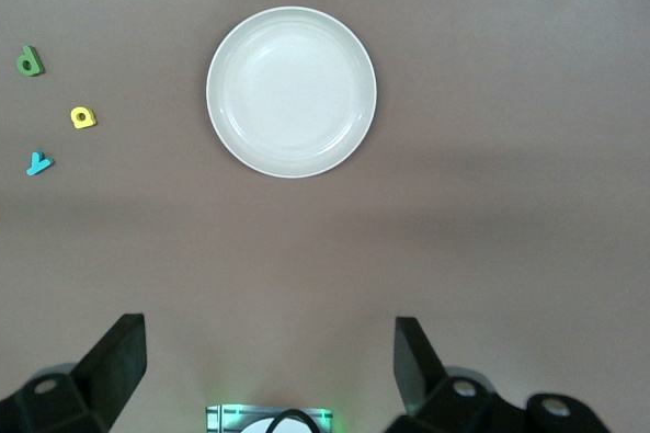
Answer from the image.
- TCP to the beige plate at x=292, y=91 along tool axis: 36.6 cm
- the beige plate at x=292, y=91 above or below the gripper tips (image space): above
